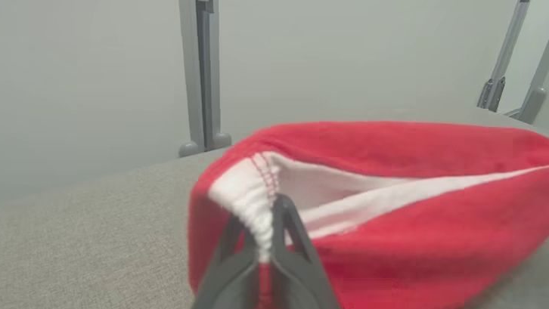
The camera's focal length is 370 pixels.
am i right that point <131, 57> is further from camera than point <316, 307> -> Yes.
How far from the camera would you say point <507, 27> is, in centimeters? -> 110.4 cm.
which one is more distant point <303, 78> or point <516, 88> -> Point <516, 88>.
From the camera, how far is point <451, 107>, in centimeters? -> 62.1 cm.
